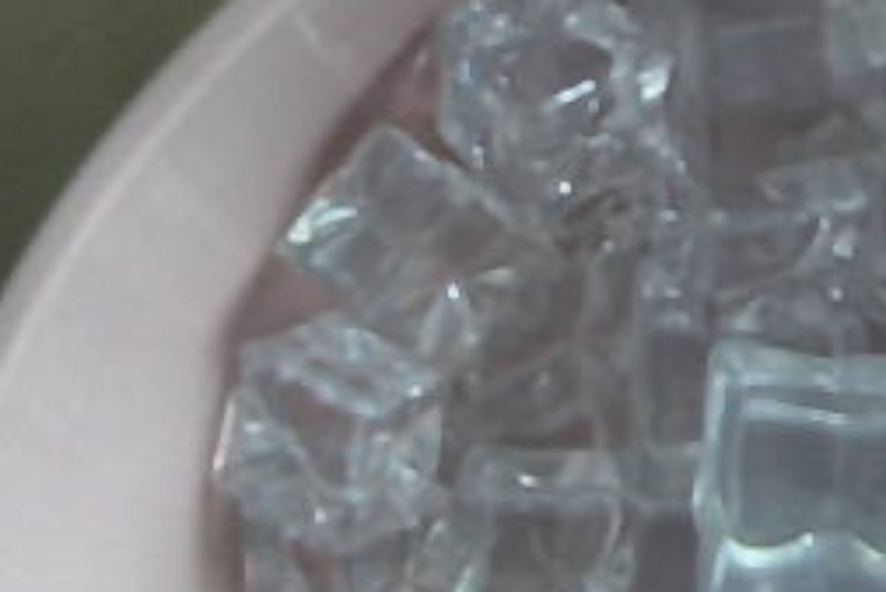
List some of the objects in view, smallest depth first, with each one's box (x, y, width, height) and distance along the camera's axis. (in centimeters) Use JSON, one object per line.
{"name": "clear plastic cube", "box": [280, 126, 245, 217], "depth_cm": 17.2}
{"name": "clear plastic cube", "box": [214, 315, 231, 231], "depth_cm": 17.7}

